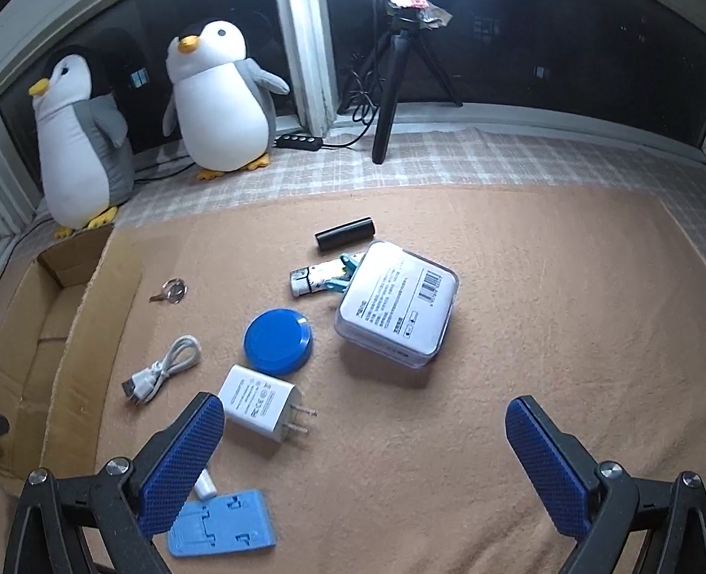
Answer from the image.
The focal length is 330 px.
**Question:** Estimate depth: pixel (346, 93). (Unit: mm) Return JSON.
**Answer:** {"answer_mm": 425}

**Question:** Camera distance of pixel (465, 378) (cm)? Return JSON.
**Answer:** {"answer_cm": 20.9}

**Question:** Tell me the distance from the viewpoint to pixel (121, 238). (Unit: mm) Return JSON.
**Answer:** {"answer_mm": 265}

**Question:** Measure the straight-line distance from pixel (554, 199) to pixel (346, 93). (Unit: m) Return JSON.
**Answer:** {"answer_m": 0.316}

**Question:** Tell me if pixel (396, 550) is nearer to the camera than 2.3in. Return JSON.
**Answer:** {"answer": false}

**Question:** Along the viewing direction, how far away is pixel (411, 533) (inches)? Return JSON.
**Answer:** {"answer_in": 6.0}

